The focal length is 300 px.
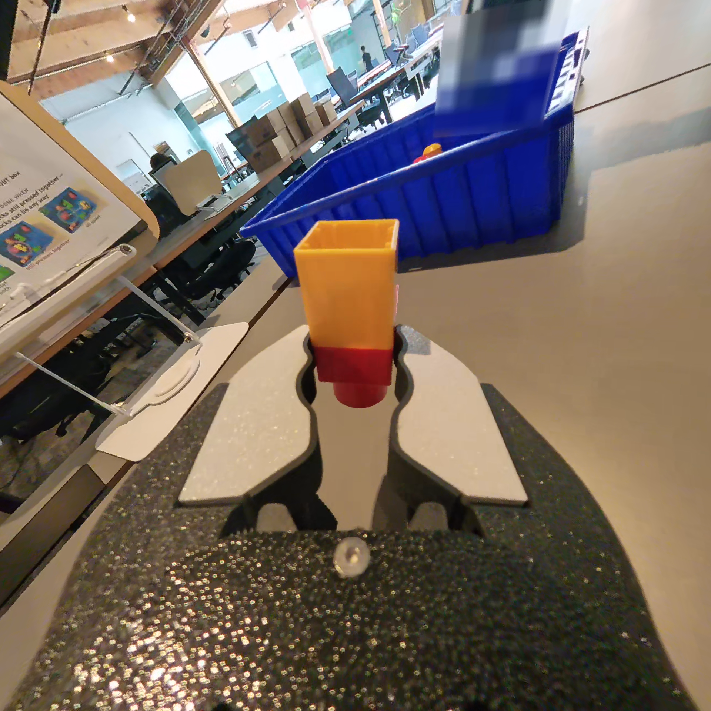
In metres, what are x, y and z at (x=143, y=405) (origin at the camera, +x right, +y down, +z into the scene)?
(-0.291, 0.069, 0.410)

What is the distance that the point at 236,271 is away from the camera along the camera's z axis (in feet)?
6.94

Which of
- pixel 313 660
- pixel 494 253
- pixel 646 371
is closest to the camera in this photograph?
pixel 313 660

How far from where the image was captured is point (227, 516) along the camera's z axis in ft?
0.19

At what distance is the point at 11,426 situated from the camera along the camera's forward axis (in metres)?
1.18

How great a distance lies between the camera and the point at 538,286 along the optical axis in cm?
24.7

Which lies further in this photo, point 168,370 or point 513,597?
point 168,370

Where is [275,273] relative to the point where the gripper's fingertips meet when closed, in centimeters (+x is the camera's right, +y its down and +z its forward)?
(-15.0, -14.3, 41.9)

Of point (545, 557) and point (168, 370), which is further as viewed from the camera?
point (168, 370)

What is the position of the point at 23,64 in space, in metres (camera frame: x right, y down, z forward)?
(-4.608, -4.037, 4.140)

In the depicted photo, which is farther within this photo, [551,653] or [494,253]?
[494,253]

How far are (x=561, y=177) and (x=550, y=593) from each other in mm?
346

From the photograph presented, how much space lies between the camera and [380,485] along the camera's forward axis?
0.631 ft

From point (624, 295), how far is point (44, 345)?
5.734 feet

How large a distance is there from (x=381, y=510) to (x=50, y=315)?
0.43 meters

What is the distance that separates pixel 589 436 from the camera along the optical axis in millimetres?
158

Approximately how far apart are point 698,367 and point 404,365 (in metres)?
0.17

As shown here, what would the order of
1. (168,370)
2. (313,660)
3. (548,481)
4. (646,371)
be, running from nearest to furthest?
1. (313,660)
2. (548,481)
3. (646,371)
4. (168,370)

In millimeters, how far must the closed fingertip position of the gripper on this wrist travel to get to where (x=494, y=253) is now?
232

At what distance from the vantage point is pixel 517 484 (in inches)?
2.52

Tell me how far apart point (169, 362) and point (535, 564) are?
21.70 inches

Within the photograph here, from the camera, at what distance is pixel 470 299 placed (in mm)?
272

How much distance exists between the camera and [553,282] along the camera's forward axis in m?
0.24

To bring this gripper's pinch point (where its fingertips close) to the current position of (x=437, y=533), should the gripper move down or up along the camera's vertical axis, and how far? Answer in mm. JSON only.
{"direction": "down", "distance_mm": 43}

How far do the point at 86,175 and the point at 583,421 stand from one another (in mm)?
563

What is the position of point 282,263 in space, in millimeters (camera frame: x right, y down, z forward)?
(-119, -150, 487)

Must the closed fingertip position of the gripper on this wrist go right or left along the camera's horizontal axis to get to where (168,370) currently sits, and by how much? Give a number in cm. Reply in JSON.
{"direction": "left", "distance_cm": 28.1}
